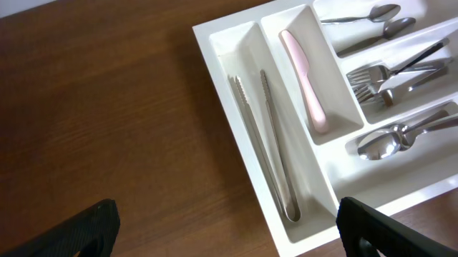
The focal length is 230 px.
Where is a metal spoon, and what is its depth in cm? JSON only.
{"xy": [379, 145], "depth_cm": 34.0}
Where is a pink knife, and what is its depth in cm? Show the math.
Pixel: (293, 47)
Endpoints: (287, 31), (324, 132)
Apparent size = sqrt((324 - 287)^2 + (132 - 31)^2) = 108 px
Physical size: about 17.2 cm
Distance from the camera = focal length * physical size / apparent size = 230 * 17.2 / 108 = 36.6 cm
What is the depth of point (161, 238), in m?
0.332
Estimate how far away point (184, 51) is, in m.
0.375
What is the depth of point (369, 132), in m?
0.343
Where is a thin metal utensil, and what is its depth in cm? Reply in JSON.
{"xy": [285, 193], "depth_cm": 34.1}
